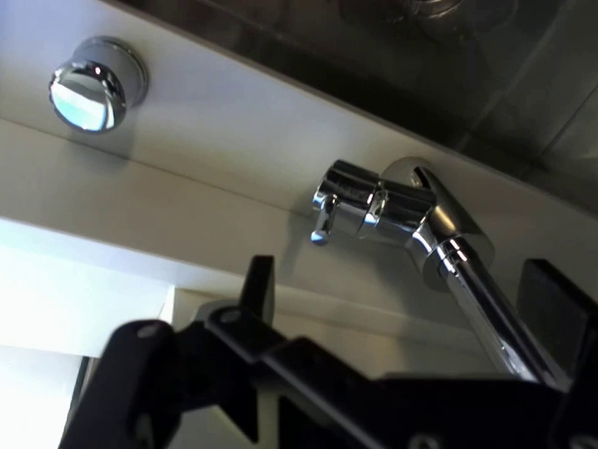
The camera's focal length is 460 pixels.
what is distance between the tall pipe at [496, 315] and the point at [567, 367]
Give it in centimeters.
13.4 cm
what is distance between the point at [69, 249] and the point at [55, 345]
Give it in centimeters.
8.3 cm
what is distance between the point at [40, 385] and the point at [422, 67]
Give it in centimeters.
48.3 cm
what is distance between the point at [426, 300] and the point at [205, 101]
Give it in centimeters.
23.3 cm
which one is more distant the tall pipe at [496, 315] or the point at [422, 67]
The point at [422, 67]
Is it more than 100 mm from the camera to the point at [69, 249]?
Yes
